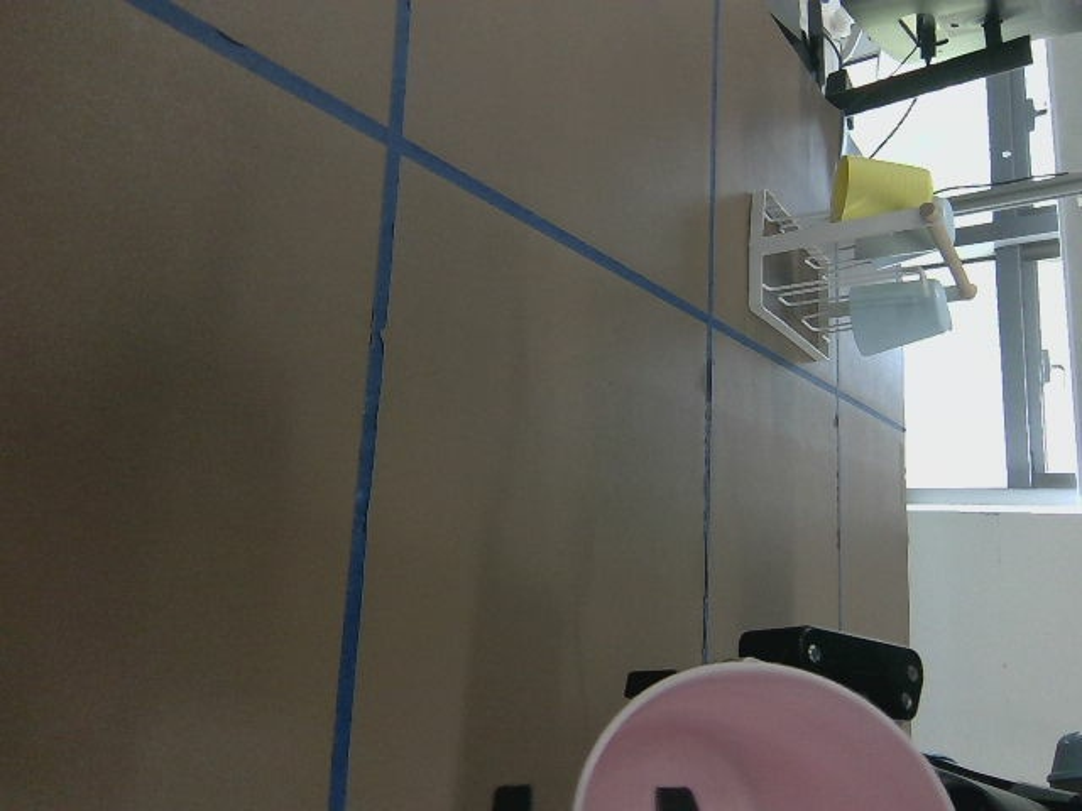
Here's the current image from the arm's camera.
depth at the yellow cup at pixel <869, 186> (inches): 29.9
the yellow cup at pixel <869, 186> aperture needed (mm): 52
